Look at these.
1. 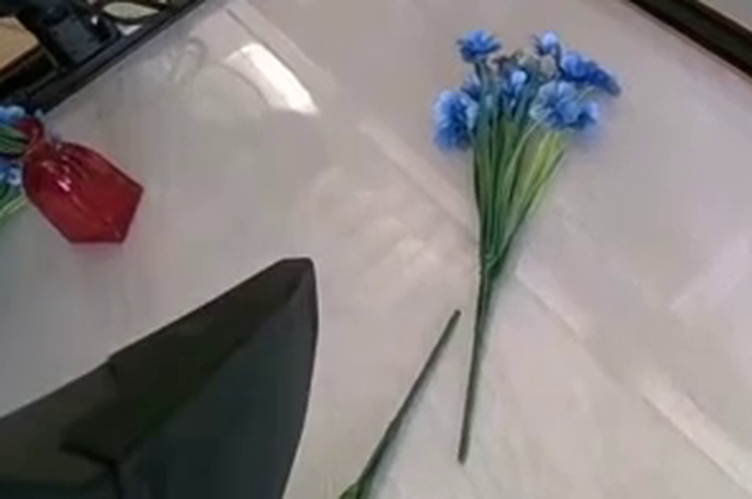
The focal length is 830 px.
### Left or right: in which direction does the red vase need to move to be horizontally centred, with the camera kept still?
right

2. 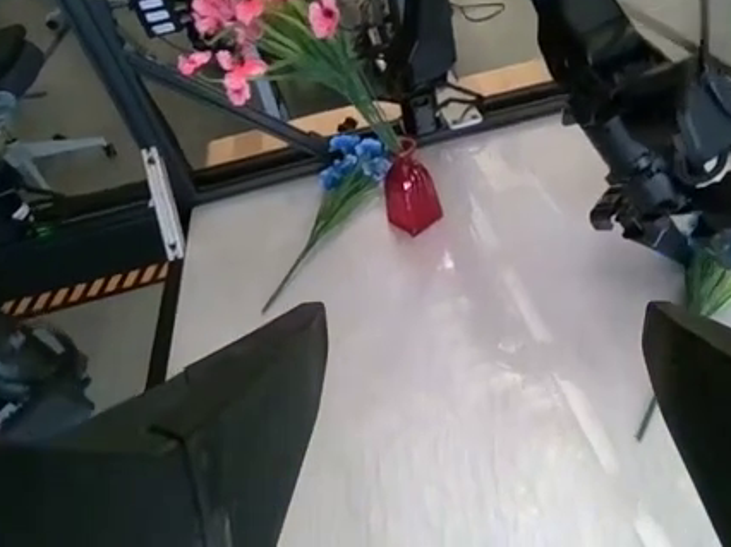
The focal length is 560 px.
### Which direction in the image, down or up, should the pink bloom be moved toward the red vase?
down

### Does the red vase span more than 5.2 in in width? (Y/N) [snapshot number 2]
N

